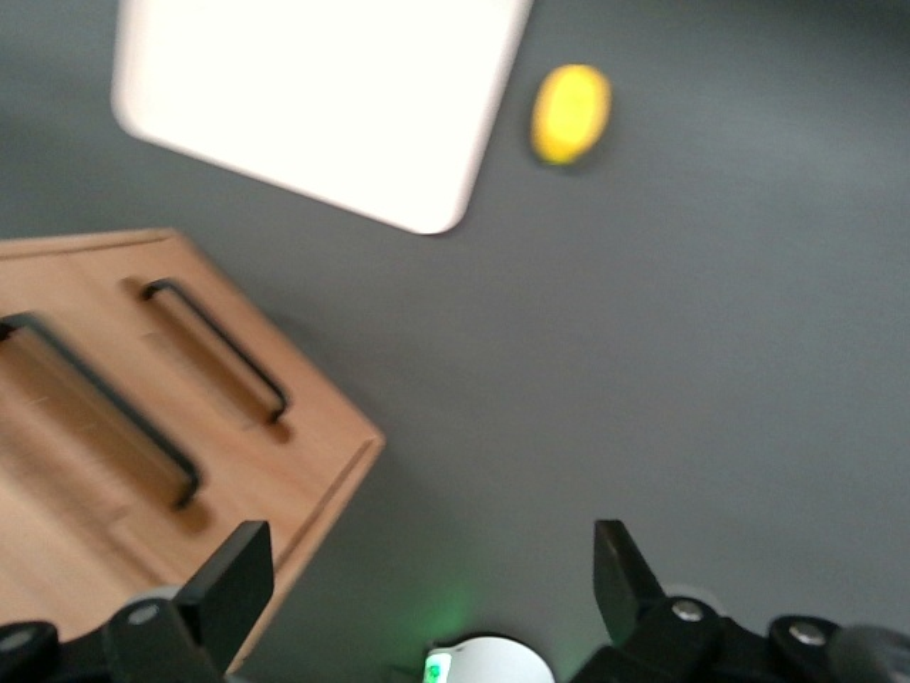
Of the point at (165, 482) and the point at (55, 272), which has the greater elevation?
The point at (165, 482)
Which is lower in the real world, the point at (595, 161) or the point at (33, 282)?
The point at (595, 161)
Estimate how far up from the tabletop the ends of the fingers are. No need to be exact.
Roughly 43 cm
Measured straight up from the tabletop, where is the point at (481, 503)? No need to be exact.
Roughly 0 cm
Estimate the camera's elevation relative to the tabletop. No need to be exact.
Roughly 56 cm
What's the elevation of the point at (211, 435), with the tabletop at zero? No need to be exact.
Roughly 20 cm
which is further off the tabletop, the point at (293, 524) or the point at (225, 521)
The point at (225, 521)
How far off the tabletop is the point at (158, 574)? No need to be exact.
Roughly 32 cm
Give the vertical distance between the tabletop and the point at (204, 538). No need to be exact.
Roughly 28 cm
